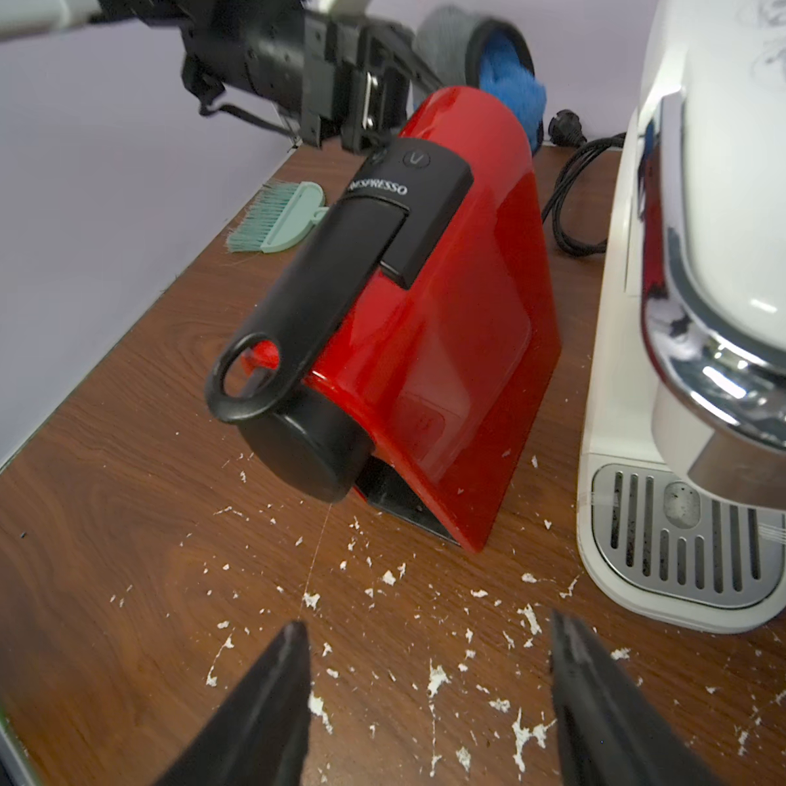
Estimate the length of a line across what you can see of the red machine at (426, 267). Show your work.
Real size ≈ 20.7 cm
Edge pixels: (330, 500), (496, 99)
Apparent size = √((496 − 330)² + (500 − 99)²) = 434 px
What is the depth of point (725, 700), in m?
0.237
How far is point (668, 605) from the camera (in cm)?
24.5
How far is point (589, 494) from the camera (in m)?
0.286
